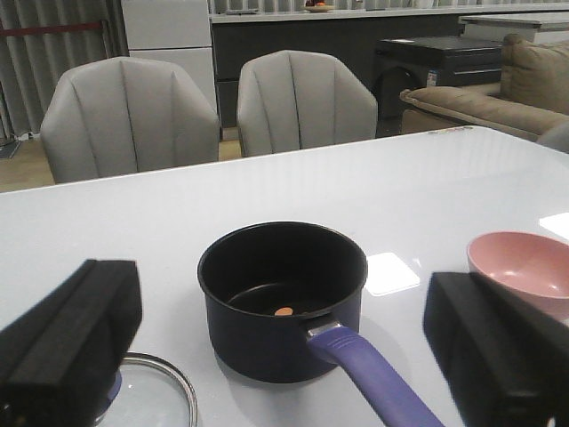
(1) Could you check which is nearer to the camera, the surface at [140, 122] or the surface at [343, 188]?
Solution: the surface at [343, 188]
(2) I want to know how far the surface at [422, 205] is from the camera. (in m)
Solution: roughly 0.74 m
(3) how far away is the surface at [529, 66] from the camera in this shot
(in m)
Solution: roughly 1.69 m
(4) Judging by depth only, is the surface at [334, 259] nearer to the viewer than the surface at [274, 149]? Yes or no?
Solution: yes
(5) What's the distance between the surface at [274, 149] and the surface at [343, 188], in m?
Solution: roughly 0.63 m
